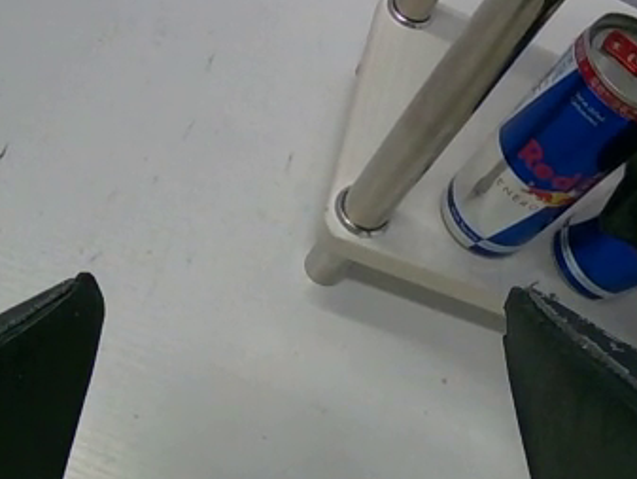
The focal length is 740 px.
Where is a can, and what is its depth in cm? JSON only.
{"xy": [620, 84], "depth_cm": 28.8}
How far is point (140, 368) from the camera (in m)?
0.37
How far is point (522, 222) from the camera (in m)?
0.36
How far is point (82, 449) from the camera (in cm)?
34.3
